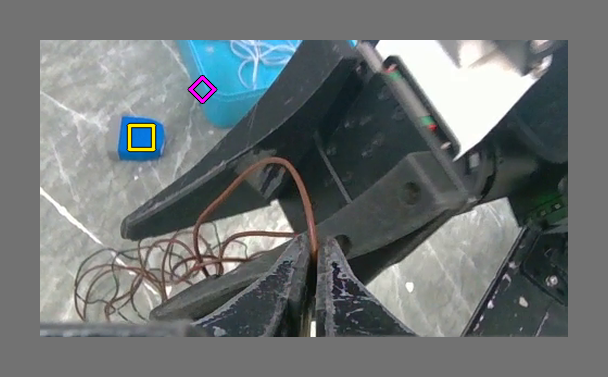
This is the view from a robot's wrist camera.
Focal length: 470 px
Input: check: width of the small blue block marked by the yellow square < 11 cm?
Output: Yes.
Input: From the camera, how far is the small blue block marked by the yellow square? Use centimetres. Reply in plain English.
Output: 47.3 cm.
